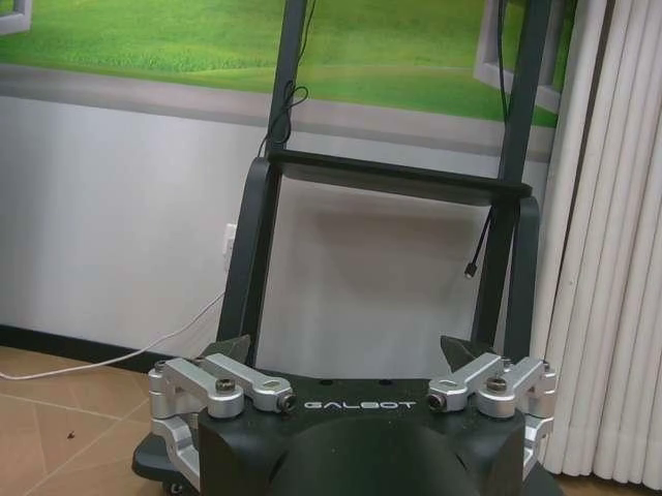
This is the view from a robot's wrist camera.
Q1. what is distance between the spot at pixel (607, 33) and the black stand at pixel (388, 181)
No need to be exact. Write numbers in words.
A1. fifty-five centimetres

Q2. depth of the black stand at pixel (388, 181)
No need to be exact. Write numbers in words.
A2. seventy-eight centimetres

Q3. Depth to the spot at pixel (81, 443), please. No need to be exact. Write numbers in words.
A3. seventy-four centimetres

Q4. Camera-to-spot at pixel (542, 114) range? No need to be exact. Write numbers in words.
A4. ninety-six centimetres

